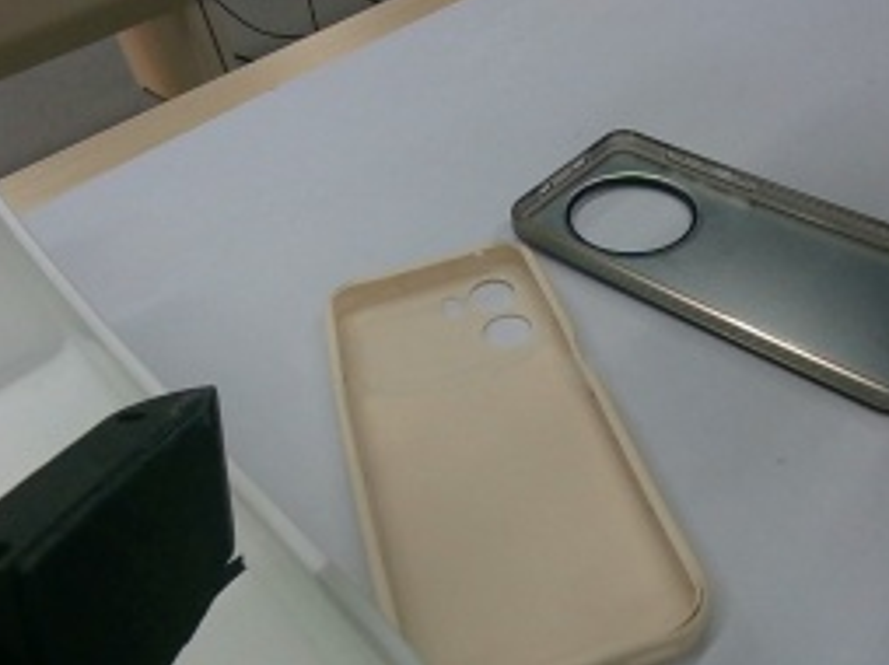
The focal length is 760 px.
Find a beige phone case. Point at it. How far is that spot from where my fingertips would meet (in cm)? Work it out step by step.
Where the fingertips would meet: pixel (574, 411), depth ~ 11.4 cm
Beige phone case: pixel (540, 579), depth ~ 20.7 cm
Forward = object depth - fingertip depth = 20.7 - 11.4 = 9.3 cm
Right of the fingertips ~ -0.1 cm
Down from the fingertips ~ 5.2 cm
Straight-line distance = sqrt(forward**2 + right**2 + down**2) = sqrt(9.3**2 + (-0.1)**2 + 5.2**2) = 10.7 cm
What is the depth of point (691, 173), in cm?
33.2
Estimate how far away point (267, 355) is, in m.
0.283
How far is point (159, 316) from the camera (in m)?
0.305
